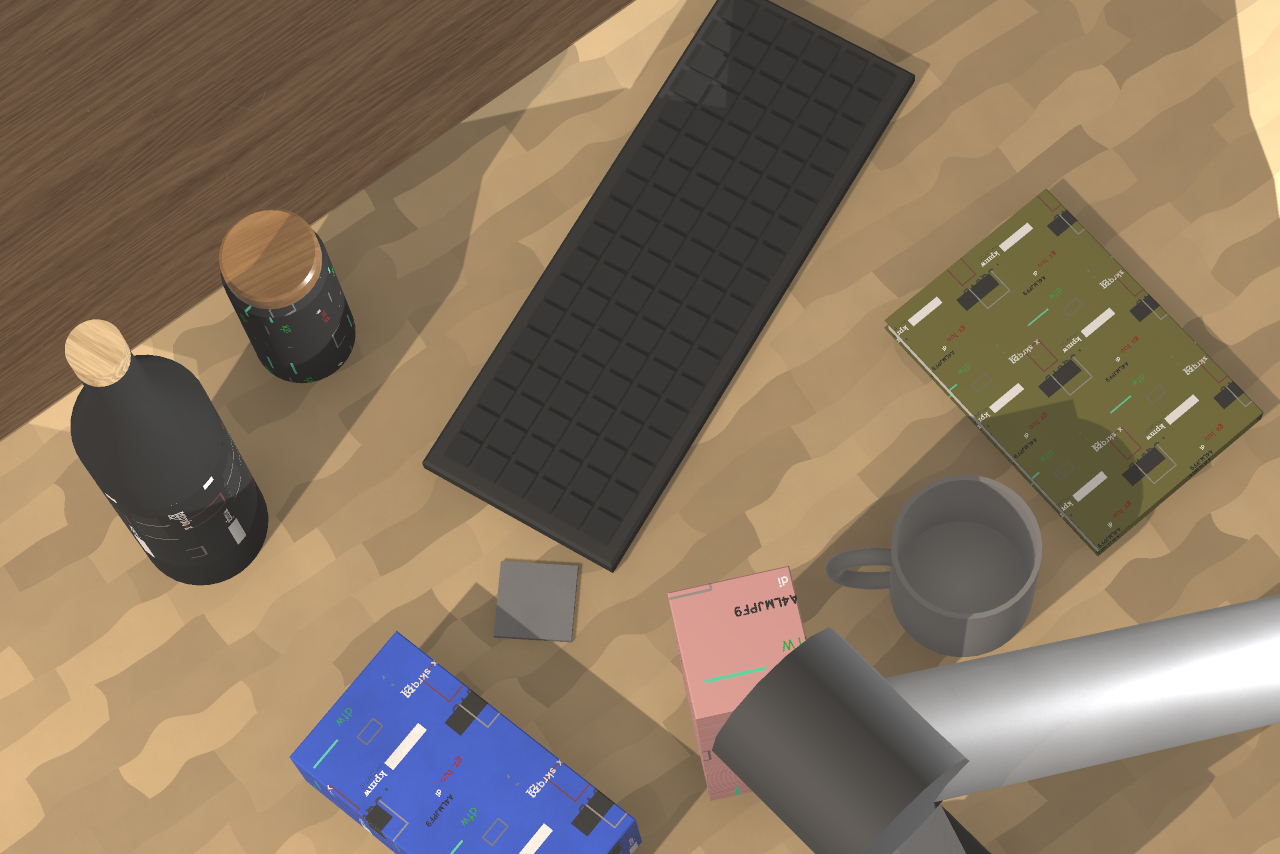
A straight line from the mug at column 955, row 565 to the bottle at column 163, row 459 would be 1.5ft long.
Along the camera's viewing axis, the bottle at column 163, row 459 is 5.7ft out.
The segment joining the box at column 450, row 769 and the tile at column 536, row 601 has a length of 0.4ft.
